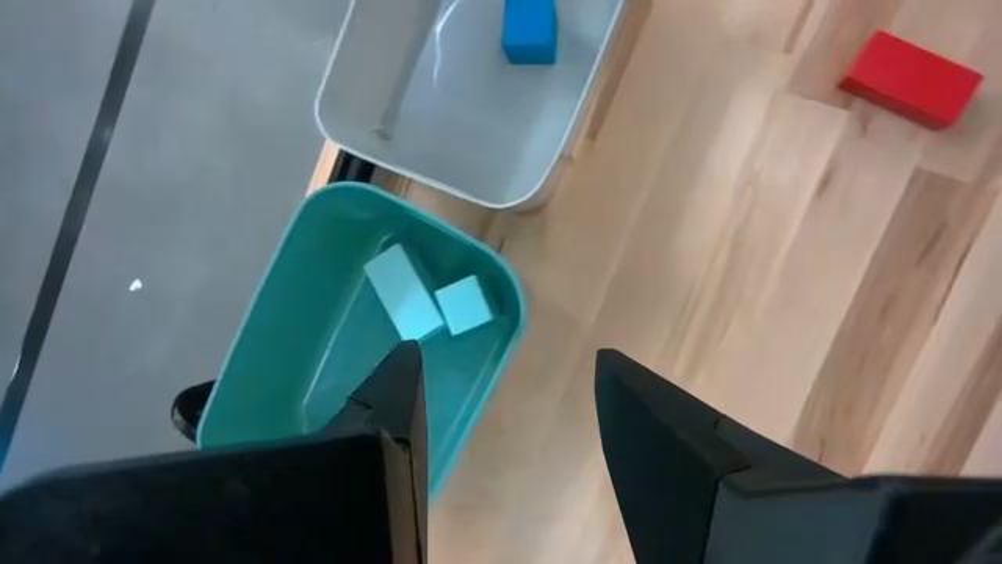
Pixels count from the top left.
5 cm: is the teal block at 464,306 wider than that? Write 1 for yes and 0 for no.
0
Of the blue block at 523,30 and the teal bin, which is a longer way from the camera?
The teal bin is the more distant one.
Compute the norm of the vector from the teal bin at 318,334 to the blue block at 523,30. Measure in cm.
roughly 24.1 cm
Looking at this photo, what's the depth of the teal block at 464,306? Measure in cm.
Around 31.3 cm.
